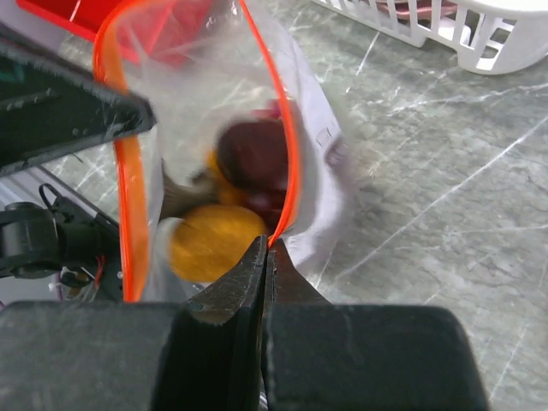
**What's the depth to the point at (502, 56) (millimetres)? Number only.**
302

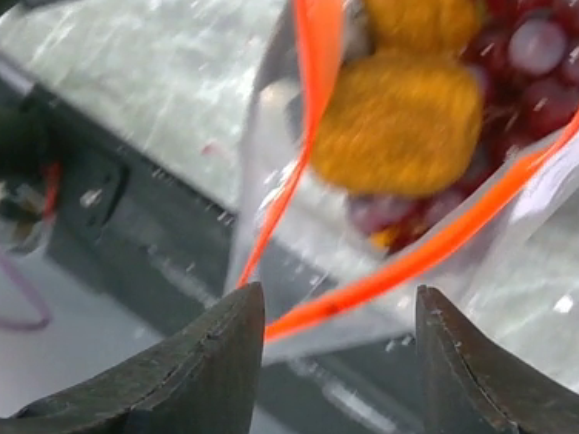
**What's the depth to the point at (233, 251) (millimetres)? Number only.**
433

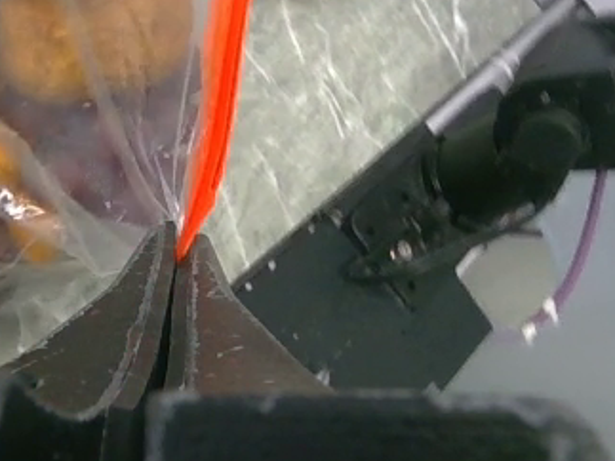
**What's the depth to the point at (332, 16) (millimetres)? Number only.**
509

